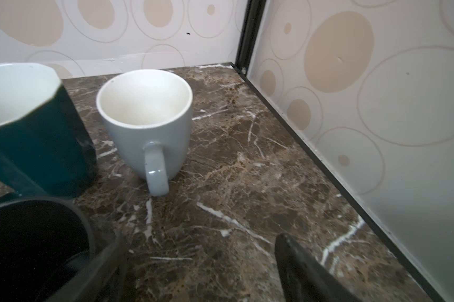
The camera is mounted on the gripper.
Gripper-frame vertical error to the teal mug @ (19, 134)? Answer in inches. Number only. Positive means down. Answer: -1.6
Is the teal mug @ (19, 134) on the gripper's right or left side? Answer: left
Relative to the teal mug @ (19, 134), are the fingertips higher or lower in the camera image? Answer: lower
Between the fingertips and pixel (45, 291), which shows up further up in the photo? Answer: the fingertips
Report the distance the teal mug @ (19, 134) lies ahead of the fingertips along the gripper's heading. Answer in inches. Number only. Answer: 1.7
